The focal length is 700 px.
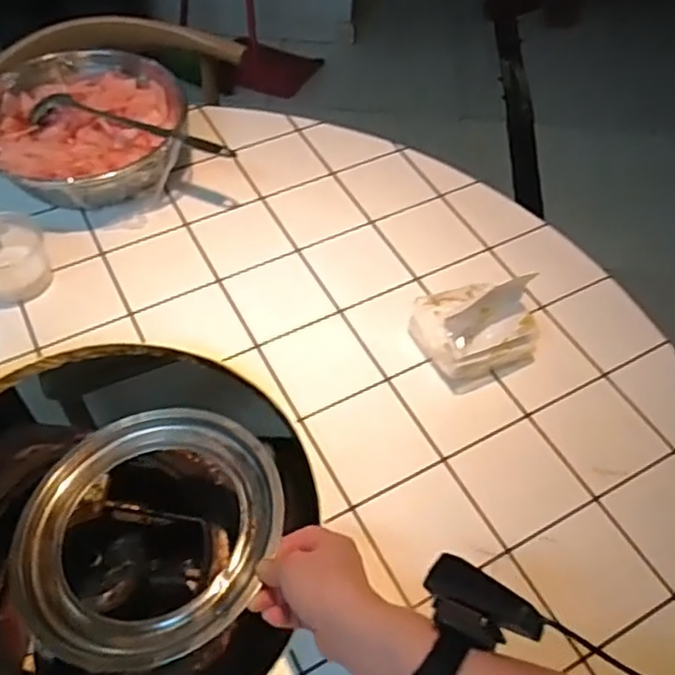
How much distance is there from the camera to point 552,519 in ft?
2.051

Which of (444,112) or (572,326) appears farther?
(444,112)

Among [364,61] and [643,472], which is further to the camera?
[364,61]

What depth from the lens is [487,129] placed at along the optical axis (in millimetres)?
2194

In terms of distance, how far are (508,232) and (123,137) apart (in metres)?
0.480

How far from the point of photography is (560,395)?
2.321ft

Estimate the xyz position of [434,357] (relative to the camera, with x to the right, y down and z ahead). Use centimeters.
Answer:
(9.8, 2.0, 71.0)

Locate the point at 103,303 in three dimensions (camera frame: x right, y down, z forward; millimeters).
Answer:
(-253, -37, 759)

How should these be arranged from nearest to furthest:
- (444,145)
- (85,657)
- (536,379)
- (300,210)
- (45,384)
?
(85,657) < (536,379) < (300,210) < (45,384) < (444,145)

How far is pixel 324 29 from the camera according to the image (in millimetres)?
2339

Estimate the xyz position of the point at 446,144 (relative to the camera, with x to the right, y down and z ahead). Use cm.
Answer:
(34.5, -60.8, 221.4)

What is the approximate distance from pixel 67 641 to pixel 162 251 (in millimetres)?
432

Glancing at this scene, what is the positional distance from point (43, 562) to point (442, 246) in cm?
53.1

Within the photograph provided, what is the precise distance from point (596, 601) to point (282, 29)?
7.050ft

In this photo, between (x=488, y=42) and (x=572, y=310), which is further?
(x=488, y=42)

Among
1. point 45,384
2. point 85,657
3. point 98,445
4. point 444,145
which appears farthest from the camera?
point 444,145

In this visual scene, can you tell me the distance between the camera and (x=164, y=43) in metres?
1.112

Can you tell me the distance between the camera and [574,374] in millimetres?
726

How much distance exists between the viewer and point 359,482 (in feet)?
2.117

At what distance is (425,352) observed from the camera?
0.726m

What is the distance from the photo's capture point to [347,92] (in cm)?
233.2

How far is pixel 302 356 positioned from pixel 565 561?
1.031ft

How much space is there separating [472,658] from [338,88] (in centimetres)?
218.2
